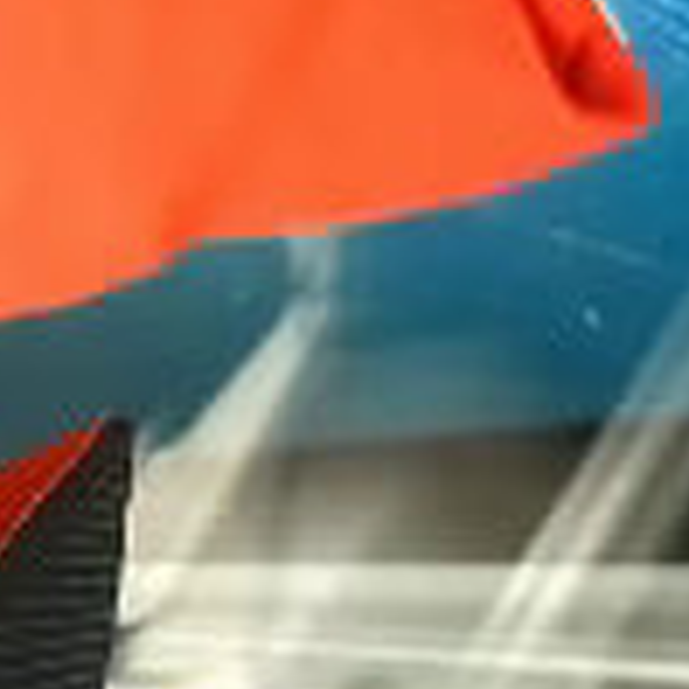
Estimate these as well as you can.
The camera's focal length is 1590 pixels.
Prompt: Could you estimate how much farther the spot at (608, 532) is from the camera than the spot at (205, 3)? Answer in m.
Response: approximately 0.039 m

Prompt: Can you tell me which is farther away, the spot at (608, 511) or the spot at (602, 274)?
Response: the spot at (608, 511)

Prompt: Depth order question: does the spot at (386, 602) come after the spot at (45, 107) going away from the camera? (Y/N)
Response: Y

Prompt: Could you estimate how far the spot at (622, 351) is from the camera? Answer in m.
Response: approximately 0.218 m

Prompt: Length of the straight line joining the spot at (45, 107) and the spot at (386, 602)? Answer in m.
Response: approximately 0.113 m

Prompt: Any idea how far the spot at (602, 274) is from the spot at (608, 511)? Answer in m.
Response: approximately 0.050 m

